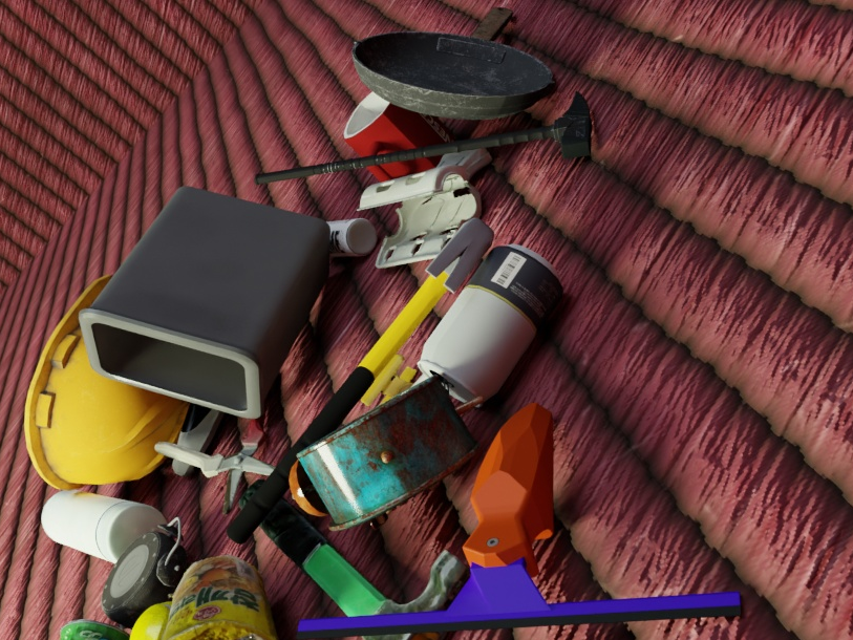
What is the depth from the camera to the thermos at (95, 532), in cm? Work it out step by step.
Opposite edges: (49, 497), (161, 525)
Real size across the line of sight ≈ 12.5 cm
Size in the image = √((161 − 49)² + (525 − 497)²) = 115 px
Focal length ≈ 960 px
Distance = focal length × real size ÷ size in the image = 960 × 12.5 ÷ 115 = 104.3 cm
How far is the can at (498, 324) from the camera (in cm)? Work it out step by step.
Opposite edges: (540, 256), (449, 393)
Real size across the line of sight ≈ 12.3 cm
Size in the image = √((540 − 449)² + (393 − 256)²) = 164 px
Distance = focal length × real size ÷ size in the image = 960 × 12.3 ÷ 164 = 72.0 cm
